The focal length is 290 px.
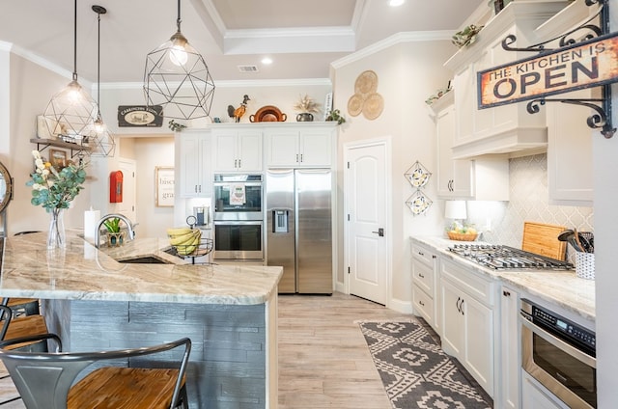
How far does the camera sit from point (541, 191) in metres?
2.22

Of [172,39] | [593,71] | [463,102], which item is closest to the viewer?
[593,71]

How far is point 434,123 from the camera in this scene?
11.3 feet

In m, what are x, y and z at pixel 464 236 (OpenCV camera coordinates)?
(1.60, 0.33, 2.98)

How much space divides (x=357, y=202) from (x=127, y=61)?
12.4ft

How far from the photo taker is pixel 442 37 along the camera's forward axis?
11.2 feet

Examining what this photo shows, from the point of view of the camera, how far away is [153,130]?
4.90 metres

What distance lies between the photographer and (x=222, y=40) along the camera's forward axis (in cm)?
377

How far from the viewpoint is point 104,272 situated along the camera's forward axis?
53.2 inches

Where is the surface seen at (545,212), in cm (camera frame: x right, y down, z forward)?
(178, 6, 219)

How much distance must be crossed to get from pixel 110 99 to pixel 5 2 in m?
2.08

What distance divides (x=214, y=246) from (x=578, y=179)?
12.8 feet

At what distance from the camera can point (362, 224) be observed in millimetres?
3916

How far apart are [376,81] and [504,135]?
2075 mm

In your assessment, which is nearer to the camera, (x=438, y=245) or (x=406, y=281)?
(x=438, y=245)

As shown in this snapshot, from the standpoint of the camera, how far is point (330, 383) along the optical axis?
86.0 inches

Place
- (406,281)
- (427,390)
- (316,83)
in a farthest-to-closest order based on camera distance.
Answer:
(316,83) → (406,281) → (427,390)

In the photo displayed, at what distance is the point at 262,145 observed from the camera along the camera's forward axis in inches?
167

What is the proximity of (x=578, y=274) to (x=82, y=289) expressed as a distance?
2.47 m

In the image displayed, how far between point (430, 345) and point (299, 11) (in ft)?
12.7

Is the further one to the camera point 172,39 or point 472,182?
point 472,182

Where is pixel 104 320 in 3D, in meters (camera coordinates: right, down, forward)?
(-0.93, 0.53, 1.32)

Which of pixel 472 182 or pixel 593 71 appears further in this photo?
pixel 472 182
